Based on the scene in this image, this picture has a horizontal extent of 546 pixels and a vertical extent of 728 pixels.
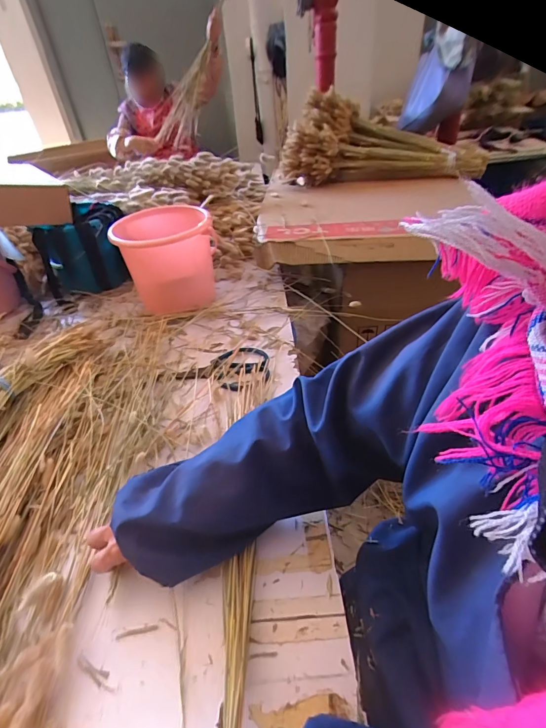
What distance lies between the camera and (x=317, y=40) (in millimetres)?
1118

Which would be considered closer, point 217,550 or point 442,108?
point 217,550

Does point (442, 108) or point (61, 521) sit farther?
point (442, 108)

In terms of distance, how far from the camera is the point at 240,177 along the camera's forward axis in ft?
3.838

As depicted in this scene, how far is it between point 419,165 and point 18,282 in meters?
1.152

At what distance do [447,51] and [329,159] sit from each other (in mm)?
480

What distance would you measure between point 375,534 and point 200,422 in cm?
30.4

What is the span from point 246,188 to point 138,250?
604 millimetres

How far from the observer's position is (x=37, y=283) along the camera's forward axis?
1.062m

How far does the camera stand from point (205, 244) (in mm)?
815

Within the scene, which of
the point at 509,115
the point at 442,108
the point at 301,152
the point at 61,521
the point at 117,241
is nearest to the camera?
the point at 61,521

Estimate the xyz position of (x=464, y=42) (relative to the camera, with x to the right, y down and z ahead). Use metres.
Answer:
(0.555, -0.929, 1.107)

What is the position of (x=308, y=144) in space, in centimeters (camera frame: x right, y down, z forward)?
(10.3, -63.0, 110.0)

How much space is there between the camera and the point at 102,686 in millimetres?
367

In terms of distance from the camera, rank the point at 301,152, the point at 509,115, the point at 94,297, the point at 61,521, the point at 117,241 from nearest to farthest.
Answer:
1. the point at 61,521
2. the point at 117,241
3. the point at 94,297
4. the point at 301,152
5. the point at 509,115

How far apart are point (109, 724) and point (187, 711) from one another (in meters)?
0.072

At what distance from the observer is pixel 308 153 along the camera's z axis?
1.110 m

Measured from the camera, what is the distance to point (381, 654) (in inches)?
14.36

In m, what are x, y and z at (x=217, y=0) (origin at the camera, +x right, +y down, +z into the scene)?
(-0.240, -1.573, 1.654)

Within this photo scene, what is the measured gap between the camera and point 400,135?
3.639ft

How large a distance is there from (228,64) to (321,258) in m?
1.458

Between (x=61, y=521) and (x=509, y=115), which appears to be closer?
(x=61, y=521)

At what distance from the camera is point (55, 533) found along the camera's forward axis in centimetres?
48.2
